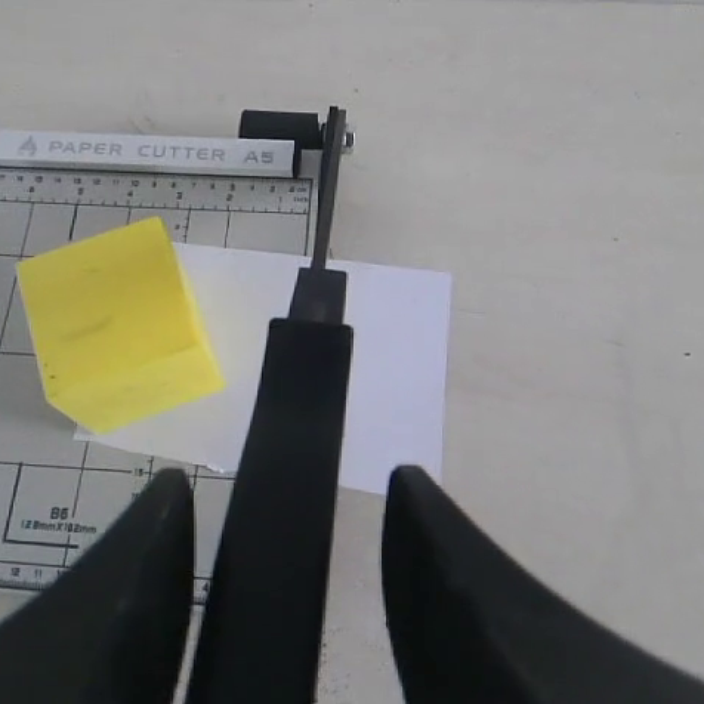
Across the image, toward the yellow cube at (119, 324), which way does the white paper at (391, 371) need to go? Left or right?
A. left
B. right
=> A
Picture the gripper moving 400 millimetres forward the way it points: would its fingertips end up past the white paper at (391, 371)?
A. No
B. Yes
=> B
